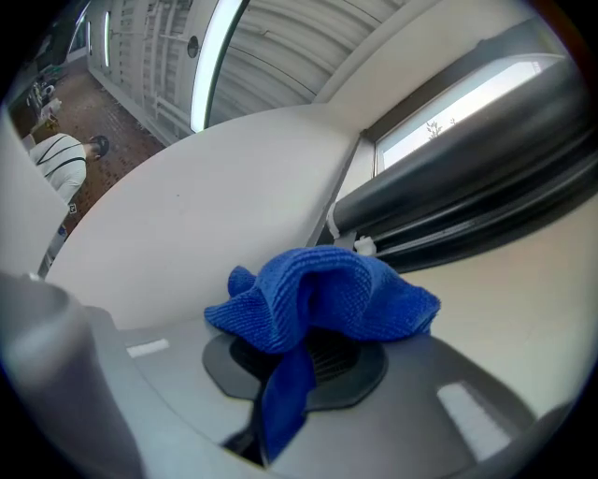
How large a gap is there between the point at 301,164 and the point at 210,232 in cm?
24.1

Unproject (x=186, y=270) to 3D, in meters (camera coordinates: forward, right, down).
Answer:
(0.134, -0.127, 0.039)

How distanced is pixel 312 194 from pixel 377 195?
0.561 ft

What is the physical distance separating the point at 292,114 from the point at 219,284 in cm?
50.8

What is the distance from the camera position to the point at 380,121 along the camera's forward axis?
607mm

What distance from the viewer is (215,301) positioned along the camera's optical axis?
0.140 metres

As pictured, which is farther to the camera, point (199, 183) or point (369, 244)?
point (199, 183)

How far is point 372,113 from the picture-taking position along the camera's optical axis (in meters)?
0.605

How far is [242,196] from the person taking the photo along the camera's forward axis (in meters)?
0.200

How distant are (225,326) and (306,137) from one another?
449 mm

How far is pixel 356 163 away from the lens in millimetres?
379

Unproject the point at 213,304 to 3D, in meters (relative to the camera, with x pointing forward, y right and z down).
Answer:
(0.137, -0.096, 0.077)

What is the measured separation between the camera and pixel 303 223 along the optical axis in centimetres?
24.2

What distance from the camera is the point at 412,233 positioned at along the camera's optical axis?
0.102m

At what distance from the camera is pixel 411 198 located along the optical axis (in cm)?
10.0

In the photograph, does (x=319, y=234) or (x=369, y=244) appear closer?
(x=369, y=244)

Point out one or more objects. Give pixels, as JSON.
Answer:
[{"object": "blue cloth", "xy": [323, 300]}]

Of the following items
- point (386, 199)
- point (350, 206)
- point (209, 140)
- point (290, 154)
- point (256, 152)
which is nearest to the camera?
point (386, 199)
